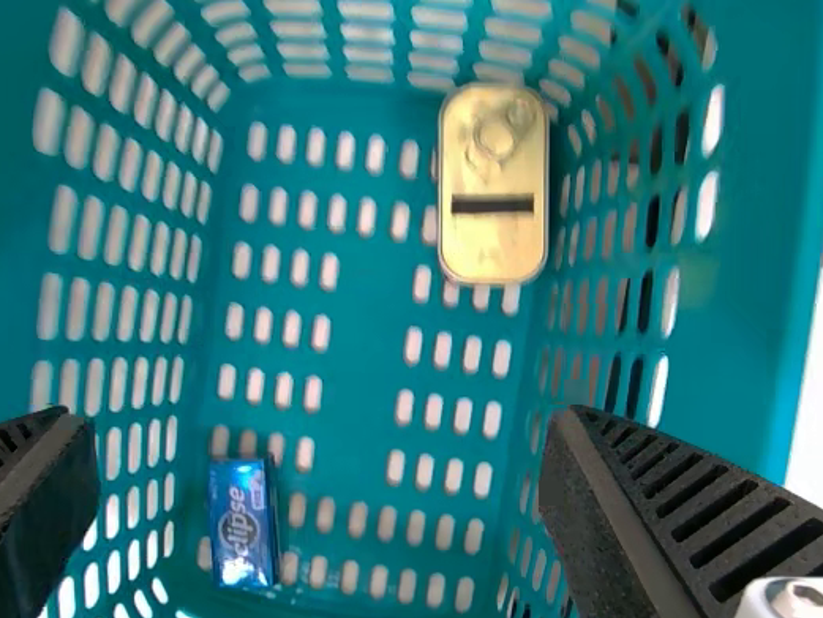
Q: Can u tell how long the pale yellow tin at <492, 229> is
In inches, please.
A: 4.1 in.
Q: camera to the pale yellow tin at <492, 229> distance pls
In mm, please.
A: 318 mm.
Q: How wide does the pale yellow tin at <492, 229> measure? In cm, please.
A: 5.7 cm.
